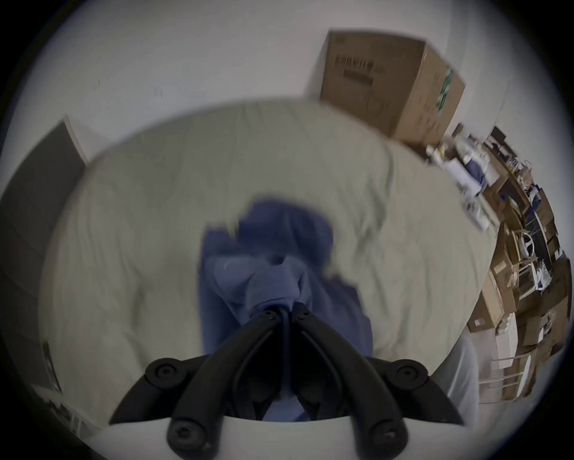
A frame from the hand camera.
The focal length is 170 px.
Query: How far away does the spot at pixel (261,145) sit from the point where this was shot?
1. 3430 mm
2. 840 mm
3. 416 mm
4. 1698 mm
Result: 3.
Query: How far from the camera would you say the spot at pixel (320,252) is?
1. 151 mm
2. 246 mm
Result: 2.
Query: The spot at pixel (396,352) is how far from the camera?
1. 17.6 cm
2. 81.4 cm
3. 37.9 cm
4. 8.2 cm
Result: 1.
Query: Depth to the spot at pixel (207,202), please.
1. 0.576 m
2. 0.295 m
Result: 2.
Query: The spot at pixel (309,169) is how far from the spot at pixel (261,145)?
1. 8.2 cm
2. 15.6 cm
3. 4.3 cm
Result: 2.
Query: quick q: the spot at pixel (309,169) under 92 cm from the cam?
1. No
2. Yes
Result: 2.
